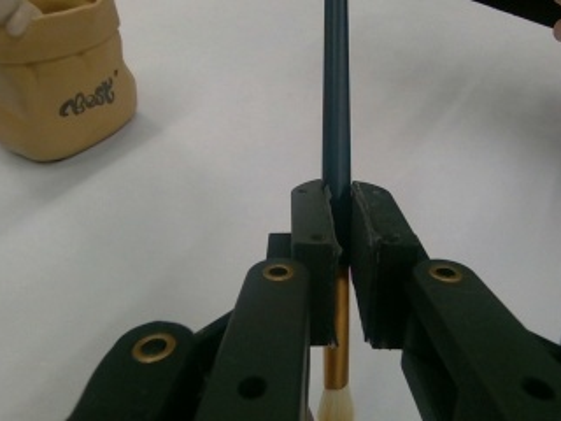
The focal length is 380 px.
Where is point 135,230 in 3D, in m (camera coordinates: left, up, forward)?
(0.074, -0.010, 0.198)

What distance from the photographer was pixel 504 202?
238 mm

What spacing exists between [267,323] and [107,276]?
0.470 ft

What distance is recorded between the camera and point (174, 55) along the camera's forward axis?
0.307 meters

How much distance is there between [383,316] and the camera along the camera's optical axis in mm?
82

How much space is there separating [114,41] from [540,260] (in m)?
0.268

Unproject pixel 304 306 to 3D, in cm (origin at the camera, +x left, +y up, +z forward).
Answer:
(-0.4, -1.7, 6.6)

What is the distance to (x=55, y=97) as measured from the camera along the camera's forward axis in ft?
0.638

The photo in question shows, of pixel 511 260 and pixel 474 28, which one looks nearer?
pixel 511 260

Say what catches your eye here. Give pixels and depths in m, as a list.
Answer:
- brush (335, 106): 0.111 m

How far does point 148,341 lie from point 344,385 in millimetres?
58

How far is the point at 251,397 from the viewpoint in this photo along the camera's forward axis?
5.2 centimetres

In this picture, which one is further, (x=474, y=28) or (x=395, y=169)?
(x=474, y=28)

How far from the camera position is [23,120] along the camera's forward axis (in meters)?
0.197

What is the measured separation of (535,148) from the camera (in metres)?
0.278

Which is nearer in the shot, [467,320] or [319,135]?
[467,320]

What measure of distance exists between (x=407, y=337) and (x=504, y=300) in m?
0.147

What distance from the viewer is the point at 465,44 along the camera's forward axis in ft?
1.226
